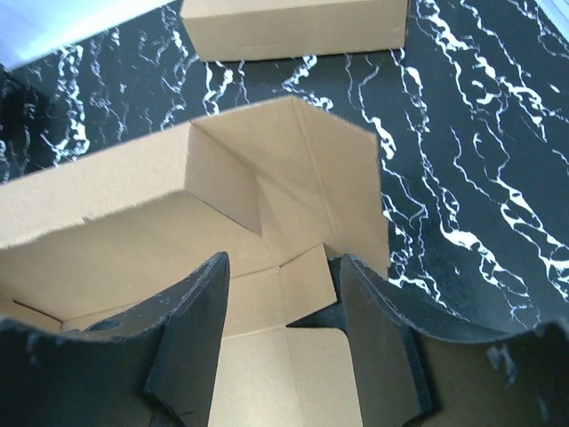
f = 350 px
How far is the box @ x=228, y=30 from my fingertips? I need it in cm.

The fingertips are 36.2 cm from the box @ x=228, y=30.

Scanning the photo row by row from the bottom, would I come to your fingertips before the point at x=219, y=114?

Yes.

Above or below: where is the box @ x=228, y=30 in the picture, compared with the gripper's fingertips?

In the picture, the box @ x=228, y=30 is above the gripper's fingertips.

